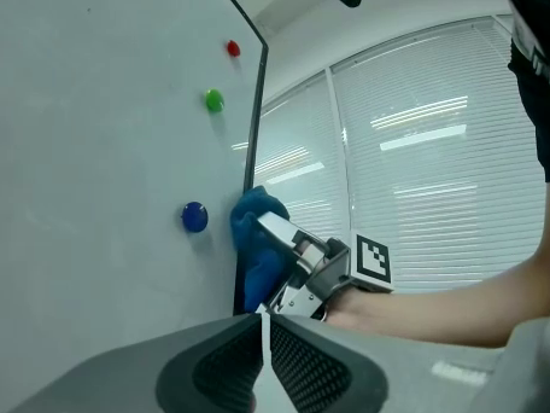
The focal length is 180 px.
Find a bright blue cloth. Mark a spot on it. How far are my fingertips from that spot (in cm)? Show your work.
Where the fingertips would meet: pixel (278, 305), depth ~ 11.0 cm
Bright blue cloth: pixel (265, 263), depth ~ 22.7 cm
Ahead = object depth - fingertip depth = 22.7 - 11.0 = 11.7 cm
Right of the fingertips ~ -0.8 cm
Down from the fingertips ~ 0.0 cm
Total distance = sqrt(ahead**2 + right**2 + down**2) = sqrt(11.7**2 + (-0.8)**2 + 0.0**2) = 11.7 cm
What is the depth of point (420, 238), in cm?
52.9
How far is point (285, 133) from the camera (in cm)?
105.3
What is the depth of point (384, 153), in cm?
65.6
